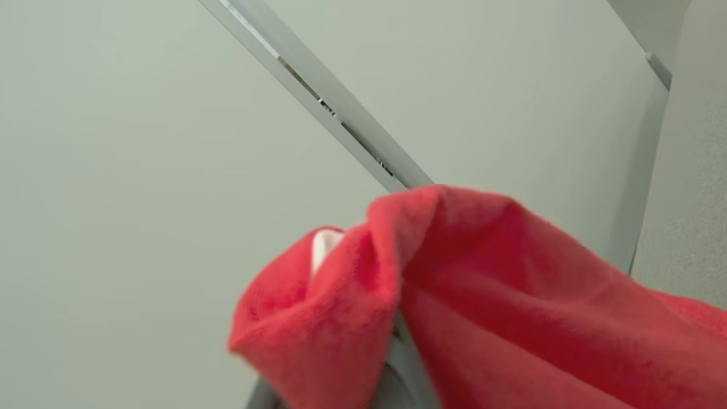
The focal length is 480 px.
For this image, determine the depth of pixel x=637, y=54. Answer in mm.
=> 1231 millimeters.
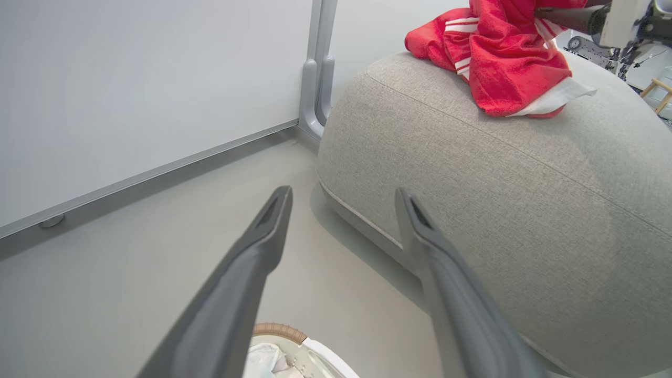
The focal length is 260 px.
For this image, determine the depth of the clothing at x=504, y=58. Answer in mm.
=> 301 millimeters.
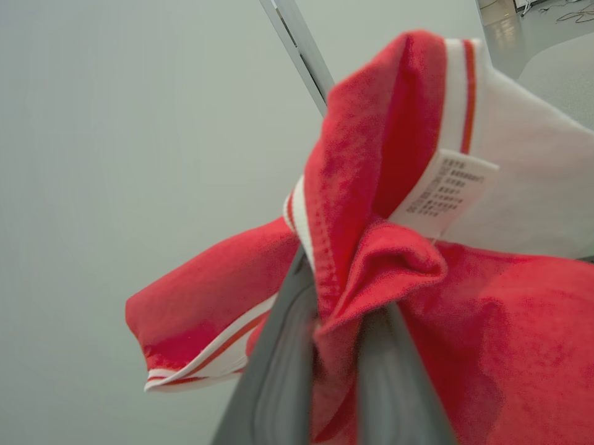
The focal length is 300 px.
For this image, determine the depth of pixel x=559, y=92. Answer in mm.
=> 690 millimeters.
